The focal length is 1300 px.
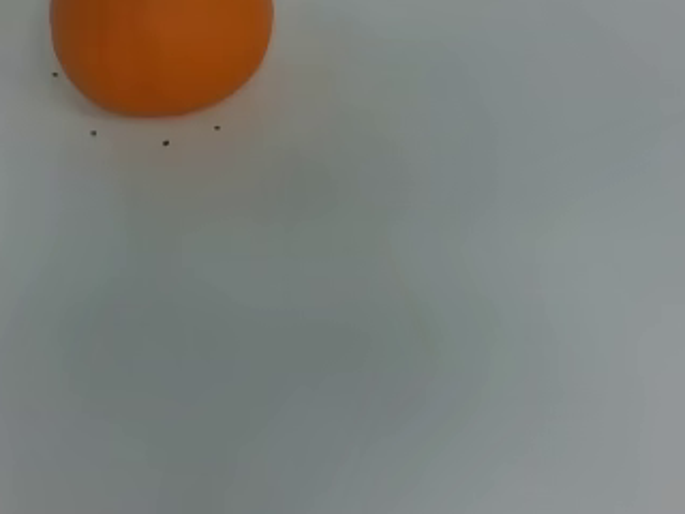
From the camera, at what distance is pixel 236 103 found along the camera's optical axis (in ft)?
1.705

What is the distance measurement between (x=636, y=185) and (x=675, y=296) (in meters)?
0.053

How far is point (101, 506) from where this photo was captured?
40.5cm

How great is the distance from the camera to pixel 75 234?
47.5 centimetres

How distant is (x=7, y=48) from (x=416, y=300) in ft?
0.692

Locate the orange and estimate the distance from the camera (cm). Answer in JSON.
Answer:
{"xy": [161, 9], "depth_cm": 45.7}

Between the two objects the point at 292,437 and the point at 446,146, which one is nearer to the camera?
the point at 292,437

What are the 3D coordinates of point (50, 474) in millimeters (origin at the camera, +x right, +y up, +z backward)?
(-92, -69, -411)

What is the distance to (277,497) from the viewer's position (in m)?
0.408

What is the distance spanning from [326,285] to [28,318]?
0.105m

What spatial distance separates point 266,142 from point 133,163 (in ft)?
0.172

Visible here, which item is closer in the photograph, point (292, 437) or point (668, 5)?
point (292, 437)

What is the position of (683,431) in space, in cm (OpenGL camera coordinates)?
(10.8, -5.5, -42.9)

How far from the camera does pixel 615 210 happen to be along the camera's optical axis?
0.489m

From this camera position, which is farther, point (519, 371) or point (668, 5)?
point (668, 5)

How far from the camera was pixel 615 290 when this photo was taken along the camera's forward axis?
46.5 cm

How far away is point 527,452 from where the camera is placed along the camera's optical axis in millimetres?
421

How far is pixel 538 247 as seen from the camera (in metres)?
0.476
